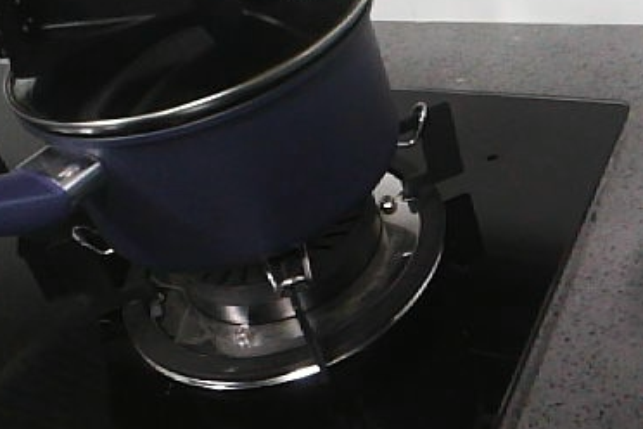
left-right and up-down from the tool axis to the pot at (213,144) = 0.080 m to the left and 0.054 m down
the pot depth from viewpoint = 0.332 m
